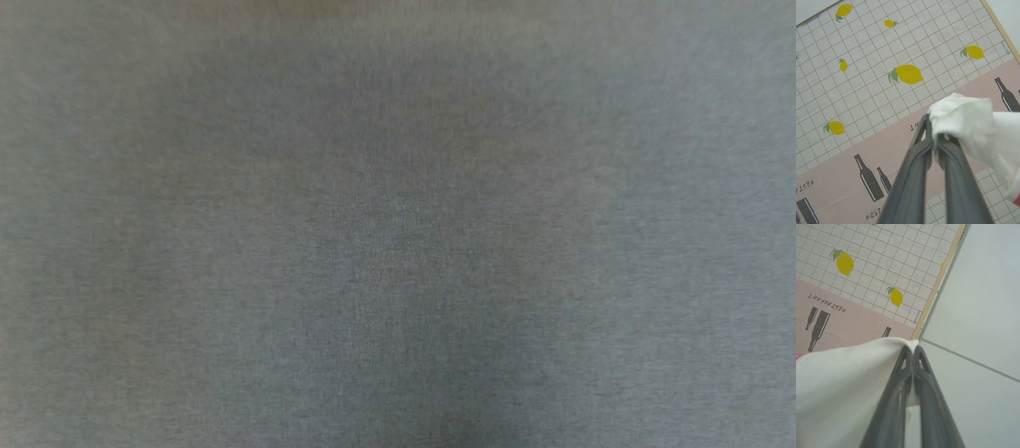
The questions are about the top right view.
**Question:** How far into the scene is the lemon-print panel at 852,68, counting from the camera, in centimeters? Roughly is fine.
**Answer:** 69 centimeters.

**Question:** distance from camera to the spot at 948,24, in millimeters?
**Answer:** 636 millimeters.

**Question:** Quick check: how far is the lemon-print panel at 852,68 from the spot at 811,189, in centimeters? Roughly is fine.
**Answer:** 50 centimeters.

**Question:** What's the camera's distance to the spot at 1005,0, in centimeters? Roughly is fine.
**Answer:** 64 centimeters.

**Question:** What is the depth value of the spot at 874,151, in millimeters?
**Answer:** 658 millimeters.

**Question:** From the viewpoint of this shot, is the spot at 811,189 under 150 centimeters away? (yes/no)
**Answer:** Yes.

